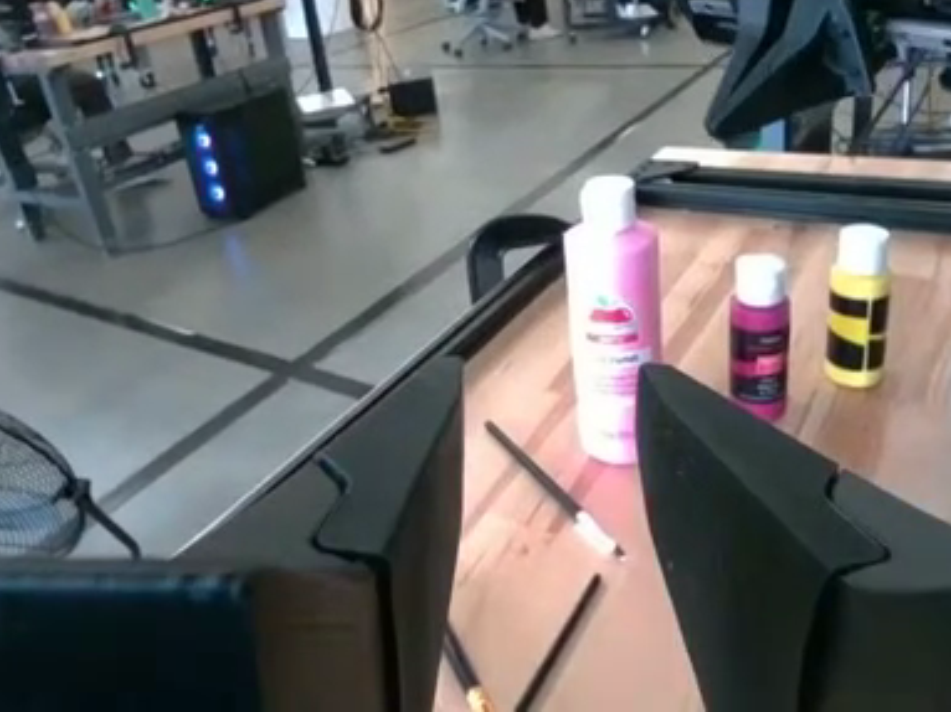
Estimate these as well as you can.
Q1. How far does the hand have to reach forward to get level with the tall pink squeeze bottle at 609,244? Round it. Use a full sentence.
A1. The approach depth from the fingertips to the tall pink squeeze bottle at 609,244 is about 29 cm.

Q2. How far does the hand have to reach forward to get level with the small magenta bottle at 758,311? Round it. Use a full sentence.
A2. The approach depth from the fingertips to the small magenta bottle at 758,311 is about 32 cm.

Q3. The tall pink squeeze bottle at 609,244 is on the left or the right of the end effector? Use a full sentence.
A3. In this image, the tall pink squeeze bottle at 609,244 sits on the gripper's right.

Q4. Where does the small magenta bottle at 758,311 sit, left or right, with respect to the gripper? Use a full sentence.
A4. In the photo, the small magenta bottle at 758,311 is found to the right of the gripper.

